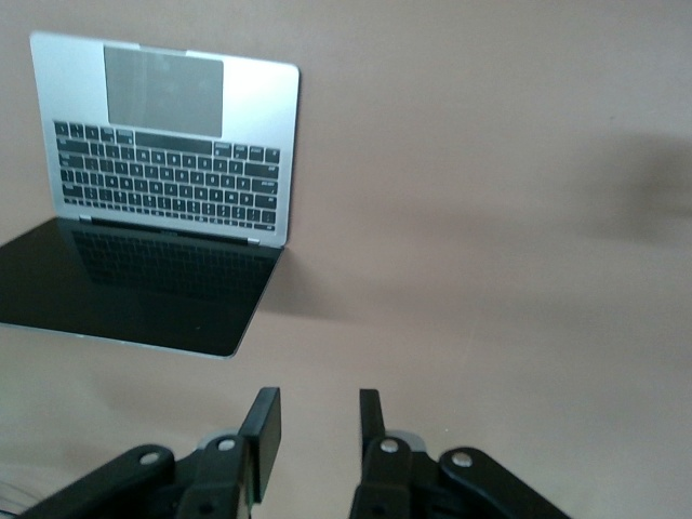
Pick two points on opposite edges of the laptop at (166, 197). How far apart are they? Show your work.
True size ≈ 30.3 cm
Edges: (48, 180), (288, 215)
Size in the image = sqrt((288 - 48)^2 + (215 - 180)^2) = 243 px
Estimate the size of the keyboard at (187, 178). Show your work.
True size ≈ 26.9 cm
Edges: (60, 162), (276, 190)
Size in the image = sqrt((276 - 60)^2 + (190 - 162)^2) = 218 px
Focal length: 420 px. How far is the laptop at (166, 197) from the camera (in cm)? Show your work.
Depth = focal length * true size / size in the image = 420 * 30.3 / 243 = 52.4 cm
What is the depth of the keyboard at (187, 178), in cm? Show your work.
Depth = focal length * true size / size in the image = 420 * 26.9 / 218 = 51.8 cm
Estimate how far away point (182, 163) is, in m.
0.499
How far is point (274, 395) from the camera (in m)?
0.155
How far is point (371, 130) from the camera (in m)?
0.481
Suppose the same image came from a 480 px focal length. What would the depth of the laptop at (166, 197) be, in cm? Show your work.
Depth = focal length * true size / size in the image = 480 * 30.3 / 243 = 59.9 cm
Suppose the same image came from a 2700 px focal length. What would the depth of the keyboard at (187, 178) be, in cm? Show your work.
Depth = focal length * true size / size in the image = 2700 * 26.9 / 218 = 333.2 cm
